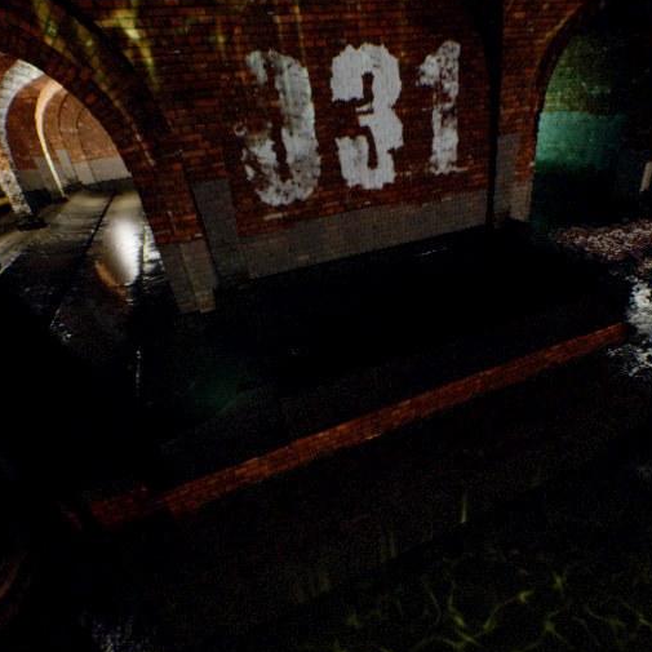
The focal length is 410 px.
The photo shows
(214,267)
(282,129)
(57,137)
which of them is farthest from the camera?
(57,137)

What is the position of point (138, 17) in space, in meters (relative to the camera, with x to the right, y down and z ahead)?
(-1.86, -3.10, 4.44)

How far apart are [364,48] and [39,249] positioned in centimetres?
1086

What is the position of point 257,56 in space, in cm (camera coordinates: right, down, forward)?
(-85, -346, 551)

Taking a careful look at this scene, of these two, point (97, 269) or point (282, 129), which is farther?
point (97, 269)

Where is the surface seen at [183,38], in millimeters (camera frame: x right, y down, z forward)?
(-1512, -3111, 4716)

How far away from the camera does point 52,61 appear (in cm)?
495

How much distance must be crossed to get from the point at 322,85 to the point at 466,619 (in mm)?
8787

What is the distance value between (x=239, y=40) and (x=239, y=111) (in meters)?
0.79

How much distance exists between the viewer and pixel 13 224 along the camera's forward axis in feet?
57.9

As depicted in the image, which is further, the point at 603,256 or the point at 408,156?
the point at 603,256

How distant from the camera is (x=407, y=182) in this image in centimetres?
689

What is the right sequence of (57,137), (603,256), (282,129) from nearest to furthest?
(282,129)
(603,256)
(57,137)

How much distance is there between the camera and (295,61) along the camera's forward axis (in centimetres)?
566

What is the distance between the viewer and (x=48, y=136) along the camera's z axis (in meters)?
21.1

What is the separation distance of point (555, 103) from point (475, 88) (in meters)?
6.35

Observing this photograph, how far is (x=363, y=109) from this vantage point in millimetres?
6187

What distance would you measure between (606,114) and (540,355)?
7480 millimetres

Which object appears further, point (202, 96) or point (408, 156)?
point (408, 156)

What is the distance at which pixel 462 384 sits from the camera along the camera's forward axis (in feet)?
20.0

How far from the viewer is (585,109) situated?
1028 centimetres

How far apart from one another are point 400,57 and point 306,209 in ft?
8.45

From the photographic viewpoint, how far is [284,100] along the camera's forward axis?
5.81m
